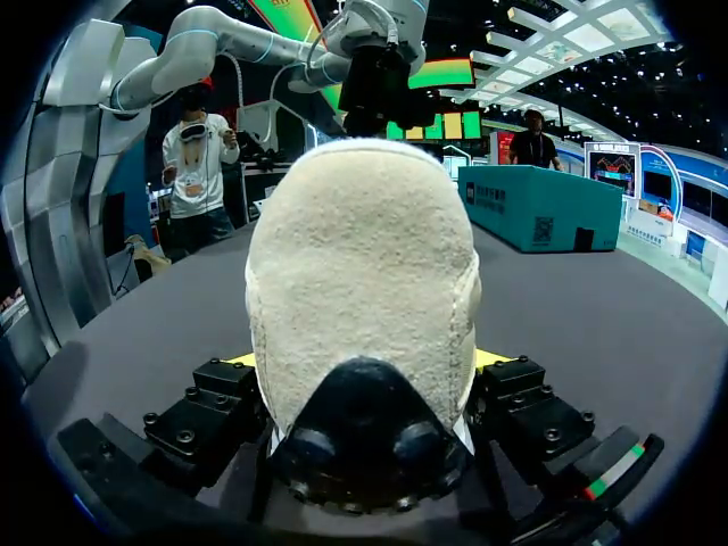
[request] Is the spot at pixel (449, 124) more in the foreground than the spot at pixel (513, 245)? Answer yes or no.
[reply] No
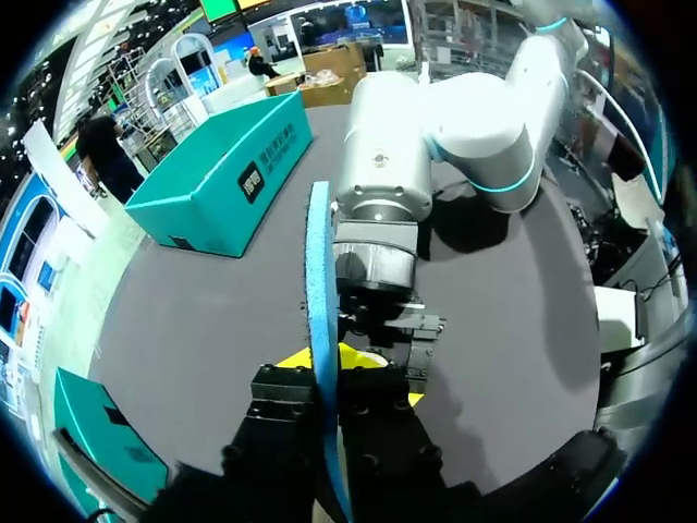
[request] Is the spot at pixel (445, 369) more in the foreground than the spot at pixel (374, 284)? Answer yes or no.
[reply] No
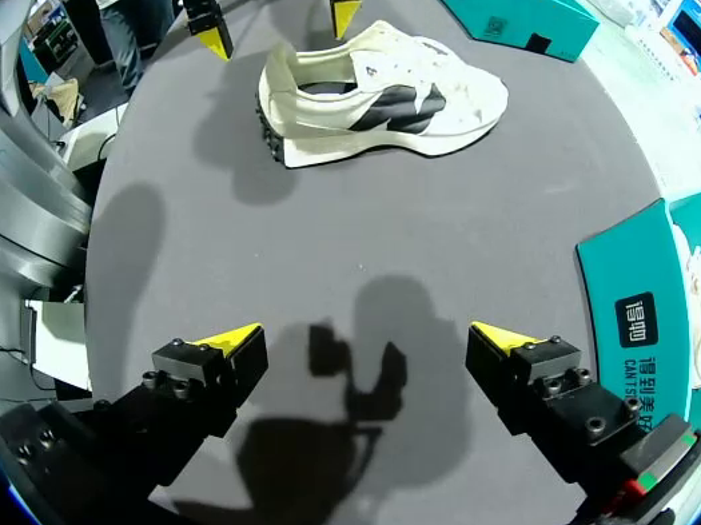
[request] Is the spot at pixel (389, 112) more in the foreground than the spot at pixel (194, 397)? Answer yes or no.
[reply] No
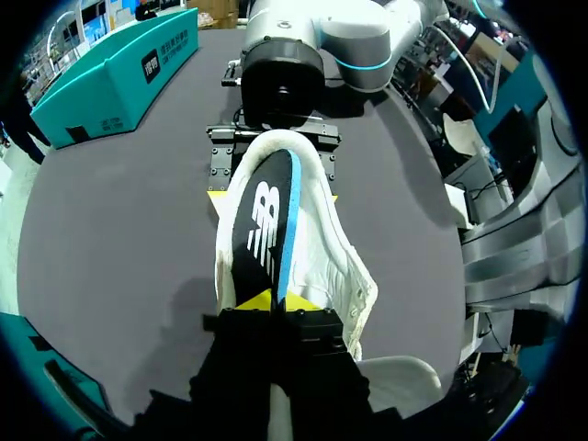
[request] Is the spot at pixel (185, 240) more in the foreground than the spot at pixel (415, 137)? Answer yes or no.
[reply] Yes
